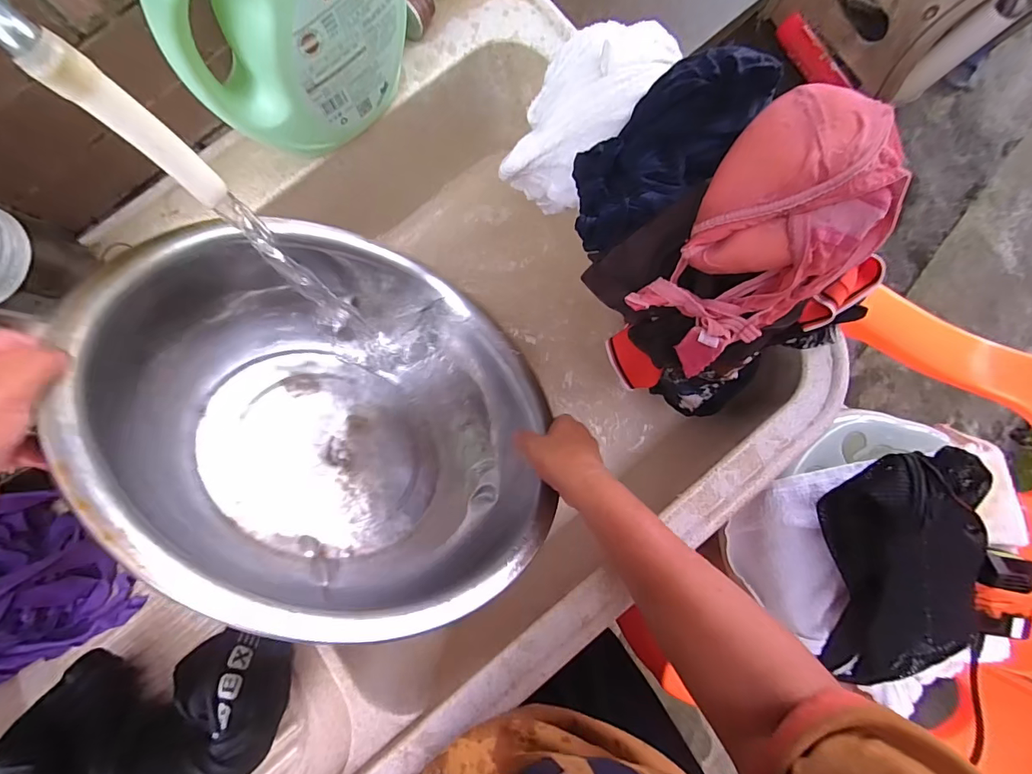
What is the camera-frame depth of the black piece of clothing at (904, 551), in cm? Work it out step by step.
Edges: (902, 452), (902, 678)
Real size across the line of sight ≈ 20.3 cm
Apparent size = 678 − 452 = 226 px
Focal length ≈ 440 px
Depth = focal length × real size ÷ apparent size = 440 × 20.3 ÷ 226 = 39.5 cm
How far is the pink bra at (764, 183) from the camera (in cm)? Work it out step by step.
Edges: (634, 311), (884, 103)
Real size across the line of sight ≈ 24.5 cm
Apparent size = √((884 − 634)² + (311 − 103)²) = 325 px
Depth = focal length × real size ÷ apparent size = 440 × 24.5 ÷ 325 = 33.2 cm
